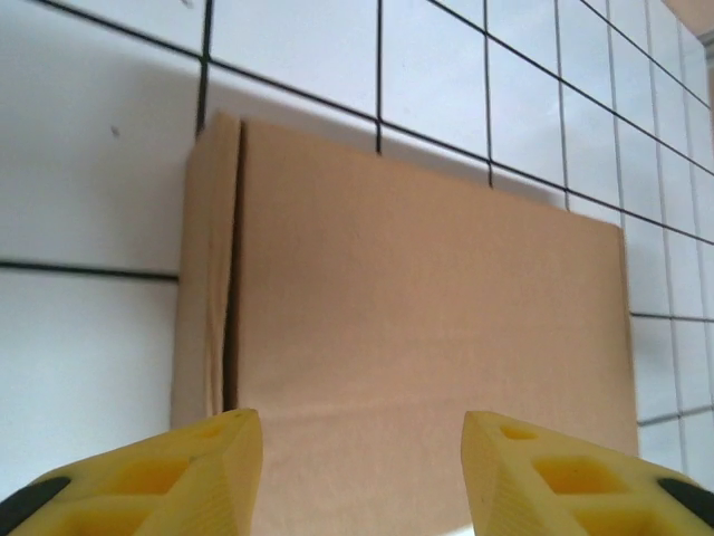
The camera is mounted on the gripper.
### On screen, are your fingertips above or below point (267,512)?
above

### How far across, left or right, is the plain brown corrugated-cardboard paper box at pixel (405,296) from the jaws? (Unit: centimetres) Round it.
right by 2 cm

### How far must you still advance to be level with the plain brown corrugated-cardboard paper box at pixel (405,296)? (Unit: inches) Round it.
4 in

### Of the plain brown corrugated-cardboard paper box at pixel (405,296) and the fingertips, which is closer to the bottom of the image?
the fingertips

